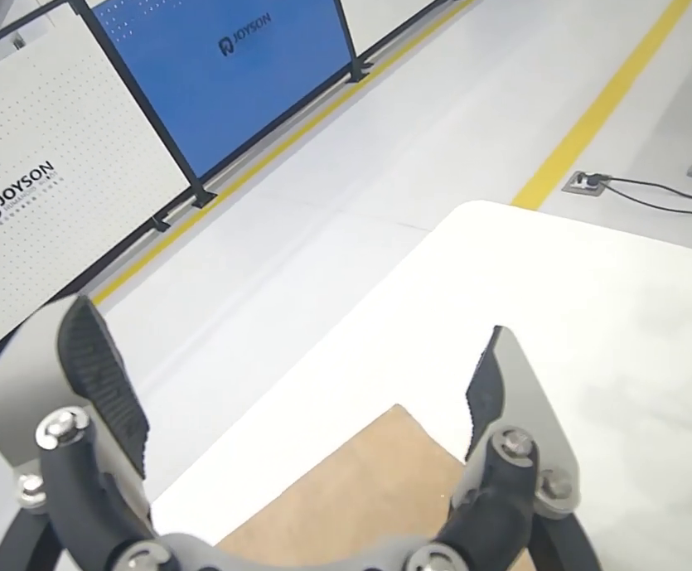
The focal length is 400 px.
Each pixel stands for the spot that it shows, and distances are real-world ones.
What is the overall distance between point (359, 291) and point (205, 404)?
64.9 cm

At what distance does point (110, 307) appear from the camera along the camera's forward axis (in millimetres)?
1822

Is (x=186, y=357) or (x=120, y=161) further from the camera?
(x=120, y=161)

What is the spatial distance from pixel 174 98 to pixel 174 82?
0.08 m

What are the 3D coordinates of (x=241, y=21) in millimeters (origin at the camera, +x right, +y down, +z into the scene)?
(-578, -1478, 2191)

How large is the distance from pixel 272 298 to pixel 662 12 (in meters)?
2.53

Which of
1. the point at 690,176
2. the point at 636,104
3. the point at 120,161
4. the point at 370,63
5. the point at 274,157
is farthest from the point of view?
the point at 370,63

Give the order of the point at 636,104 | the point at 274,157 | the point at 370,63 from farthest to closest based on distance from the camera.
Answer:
the point at 370,63 > the point at 274,157 > the point at 636,104

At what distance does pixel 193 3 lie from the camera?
1.98m

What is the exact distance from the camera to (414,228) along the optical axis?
1.55m

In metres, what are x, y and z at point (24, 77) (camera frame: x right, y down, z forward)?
(-1.386, -0.915, 1.539)

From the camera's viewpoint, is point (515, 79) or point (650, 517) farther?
point (515, 79)

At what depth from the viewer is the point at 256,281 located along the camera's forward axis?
1623mm

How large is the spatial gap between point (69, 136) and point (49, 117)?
0.11m

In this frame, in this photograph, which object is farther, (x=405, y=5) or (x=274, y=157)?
(x=405, y=5)

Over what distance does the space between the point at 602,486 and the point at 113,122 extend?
2.28 meters

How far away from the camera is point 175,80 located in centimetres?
203.7

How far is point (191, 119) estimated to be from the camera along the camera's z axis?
2165mm

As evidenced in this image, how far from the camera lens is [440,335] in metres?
0.42

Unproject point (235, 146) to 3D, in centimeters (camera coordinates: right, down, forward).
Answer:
(-67.6, -86.4, 242.3)

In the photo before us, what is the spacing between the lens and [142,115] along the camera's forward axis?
195.4 cm

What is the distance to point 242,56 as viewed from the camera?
2263 mm

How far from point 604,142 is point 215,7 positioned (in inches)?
76.98
